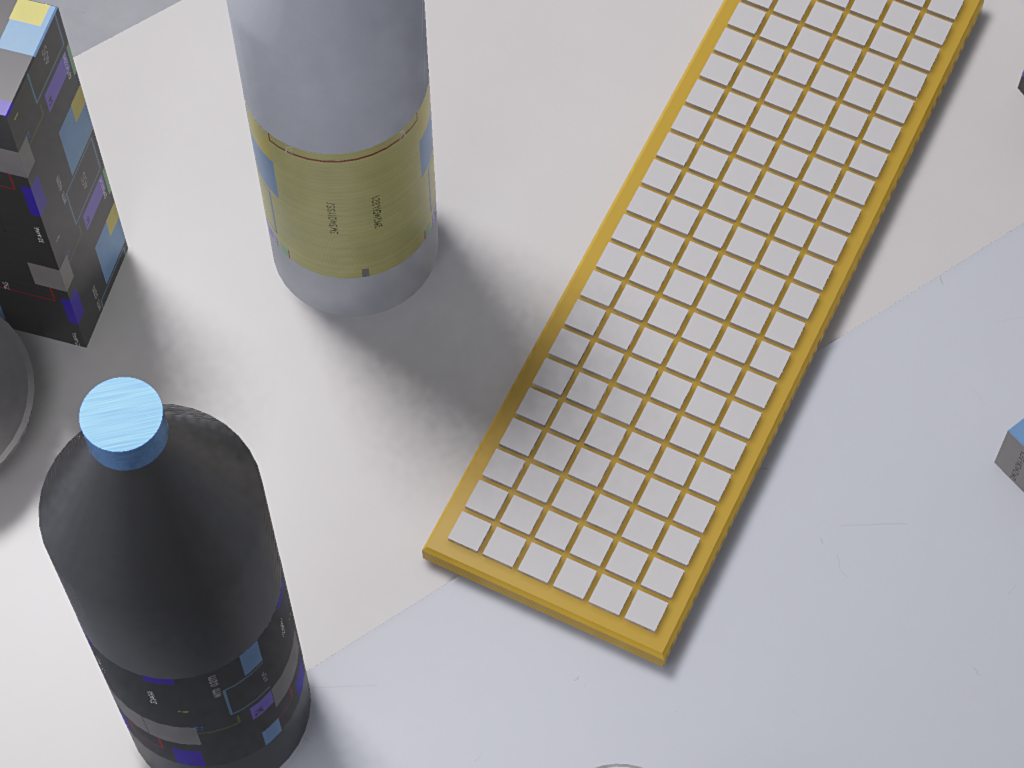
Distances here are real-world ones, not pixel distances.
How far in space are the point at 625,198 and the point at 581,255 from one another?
3.8 cm

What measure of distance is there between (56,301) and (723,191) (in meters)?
0.35

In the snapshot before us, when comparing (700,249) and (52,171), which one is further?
(700,249)

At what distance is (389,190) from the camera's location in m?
1.11

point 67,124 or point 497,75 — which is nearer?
point 67,124

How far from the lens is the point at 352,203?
43.72 inches

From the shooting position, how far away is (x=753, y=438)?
116.1 cm

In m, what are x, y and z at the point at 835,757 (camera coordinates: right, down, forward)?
(0.153, 0.177, 1.099)

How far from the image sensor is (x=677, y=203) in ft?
4.00

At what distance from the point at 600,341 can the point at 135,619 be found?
1.199 ft

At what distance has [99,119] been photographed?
1266 mm

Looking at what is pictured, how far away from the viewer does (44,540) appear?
0.90 meters

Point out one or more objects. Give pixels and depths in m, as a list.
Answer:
- keyboard (697, 313): 1.194 m

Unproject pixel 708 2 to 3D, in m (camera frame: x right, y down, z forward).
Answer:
(0.110, -0.214, 1.301)

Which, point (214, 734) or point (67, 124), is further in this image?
point (67, 124)

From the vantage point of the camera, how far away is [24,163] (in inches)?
41.19

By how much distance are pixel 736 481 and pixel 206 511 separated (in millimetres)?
357

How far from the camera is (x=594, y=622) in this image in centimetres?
111.6
